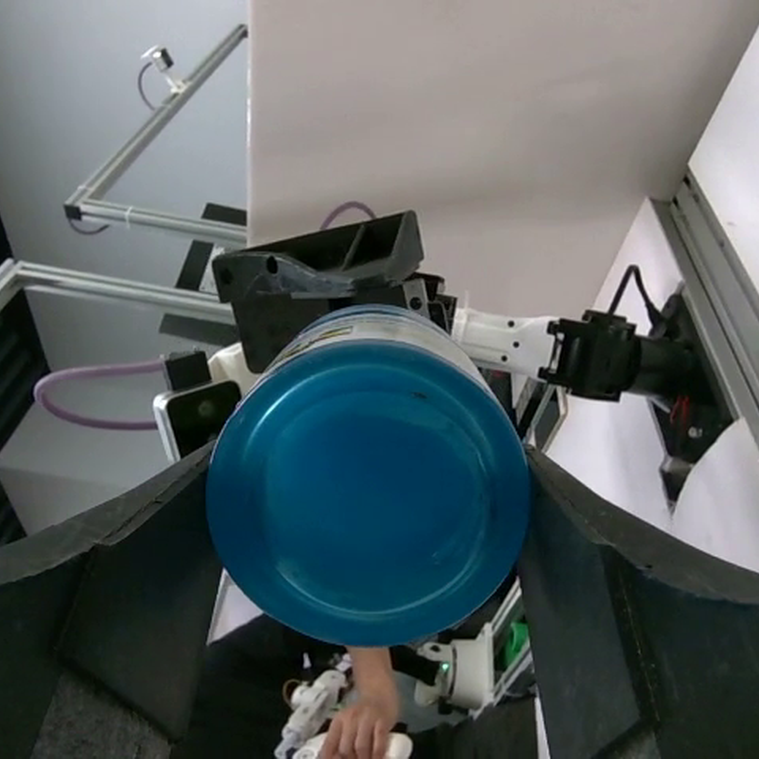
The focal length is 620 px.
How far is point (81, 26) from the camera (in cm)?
231.5
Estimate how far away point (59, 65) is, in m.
2.43
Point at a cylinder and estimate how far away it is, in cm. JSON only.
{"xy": [370, 478], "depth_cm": 11.6}
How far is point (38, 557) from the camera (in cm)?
7.8
